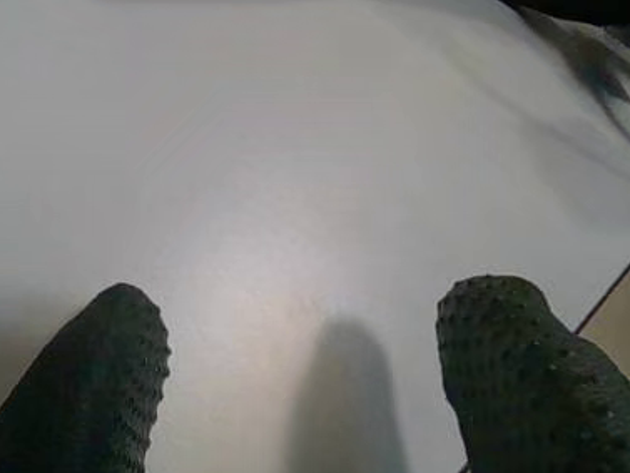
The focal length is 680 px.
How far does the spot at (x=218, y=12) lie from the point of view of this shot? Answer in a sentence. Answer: The depth at the spot at (x=218, y=12) is 16.8 centimetres.
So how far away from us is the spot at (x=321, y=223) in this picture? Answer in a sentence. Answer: The spot at (x=321, y=223) sits 14.3 centimetres from the camera.
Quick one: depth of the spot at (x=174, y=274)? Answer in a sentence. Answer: The depth at the spot at (x=174, y=274) is 11.7 centimetres.
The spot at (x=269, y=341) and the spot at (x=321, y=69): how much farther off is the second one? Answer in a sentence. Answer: Relative to the spot at (x=269, y=341), the spot at (x=321, y=69) is further back by 6.0 centimetres.
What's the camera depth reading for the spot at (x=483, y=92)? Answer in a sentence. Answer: Looking through the camera, the spot at (x=483, y=92) is about 21.2 centimetres away.
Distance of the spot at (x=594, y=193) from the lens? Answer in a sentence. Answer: From the lens, the spot at (x=594, y=193) is about 21.1 centimetres away.
